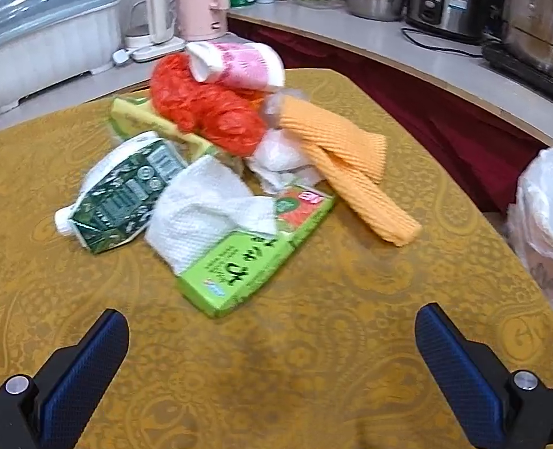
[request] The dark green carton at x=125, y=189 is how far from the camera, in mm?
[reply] The depth is 290 mm.
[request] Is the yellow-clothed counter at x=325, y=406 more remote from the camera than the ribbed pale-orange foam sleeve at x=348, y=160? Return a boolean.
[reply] false
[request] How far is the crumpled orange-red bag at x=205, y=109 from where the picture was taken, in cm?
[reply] That's 31.5 cm.
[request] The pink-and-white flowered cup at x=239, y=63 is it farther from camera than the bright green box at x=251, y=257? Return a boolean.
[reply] true
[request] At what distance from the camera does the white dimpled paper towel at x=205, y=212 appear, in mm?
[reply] 272 mm from the camera.
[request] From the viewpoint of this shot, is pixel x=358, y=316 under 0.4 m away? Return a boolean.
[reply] true
